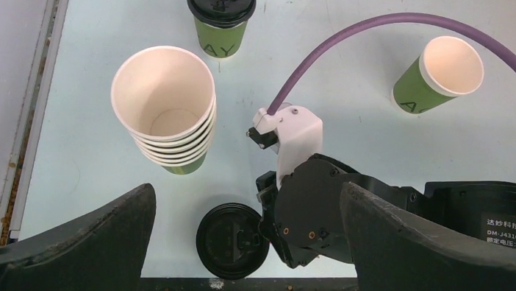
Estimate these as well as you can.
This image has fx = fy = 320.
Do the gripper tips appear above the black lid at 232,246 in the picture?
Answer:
yes
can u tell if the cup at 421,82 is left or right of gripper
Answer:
right
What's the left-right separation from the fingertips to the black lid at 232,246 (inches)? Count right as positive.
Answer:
-0.8
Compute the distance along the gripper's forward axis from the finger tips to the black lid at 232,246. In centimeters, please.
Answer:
8.5
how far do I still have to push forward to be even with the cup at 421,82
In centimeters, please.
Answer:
27.2
